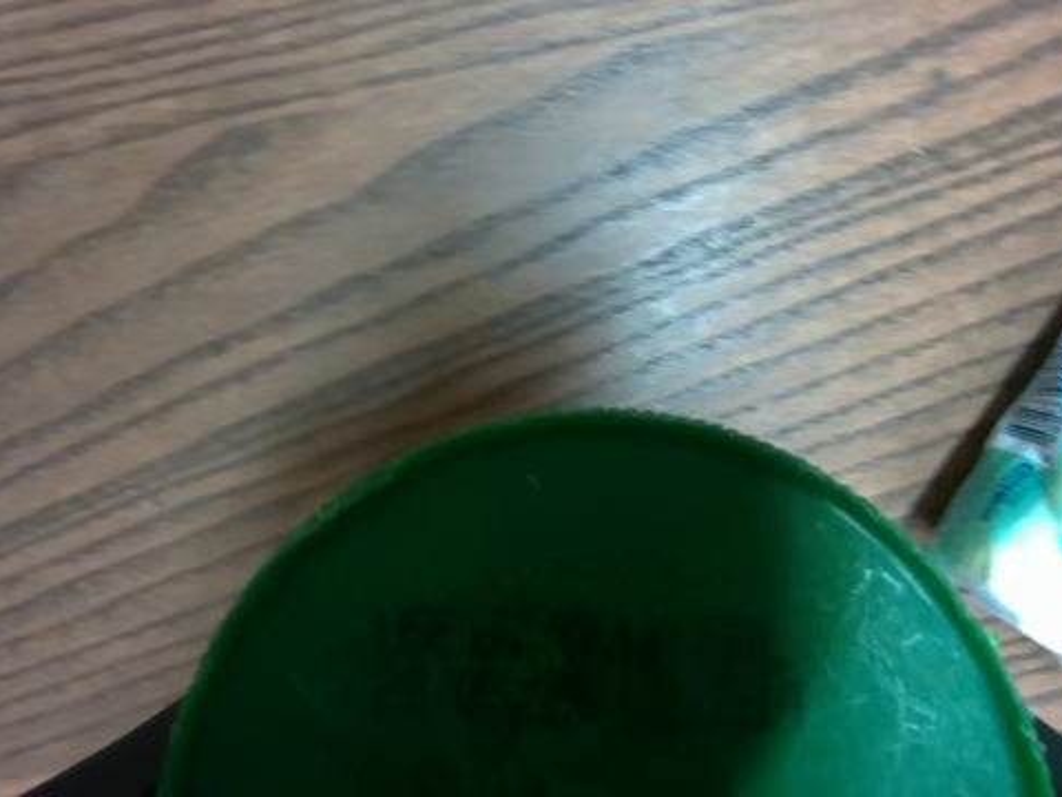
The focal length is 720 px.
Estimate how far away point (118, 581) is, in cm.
14.9
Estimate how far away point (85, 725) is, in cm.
15.1
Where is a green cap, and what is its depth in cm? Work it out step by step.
Location: (598, 620)
Opposite edges: (237, 603), (961, 603)
Size in pixels = 961 − 237 = 724 px
Actual size ≈ 5.9 cm
Depth = focal length × actual size / size in pixels = 720 × 5.9 / 724 = 5.9 cm
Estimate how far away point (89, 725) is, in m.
0.151
